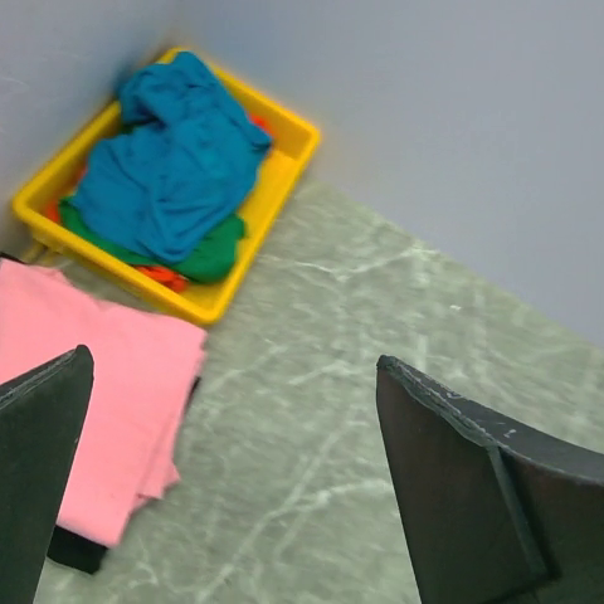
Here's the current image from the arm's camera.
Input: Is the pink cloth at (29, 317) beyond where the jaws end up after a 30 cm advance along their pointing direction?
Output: Nope.
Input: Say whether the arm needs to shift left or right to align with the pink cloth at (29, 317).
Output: Left.
